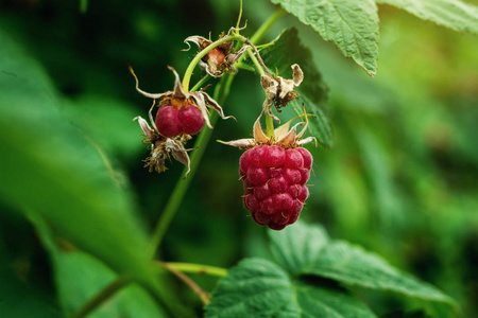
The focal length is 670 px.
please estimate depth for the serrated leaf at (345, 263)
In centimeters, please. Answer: 17.7
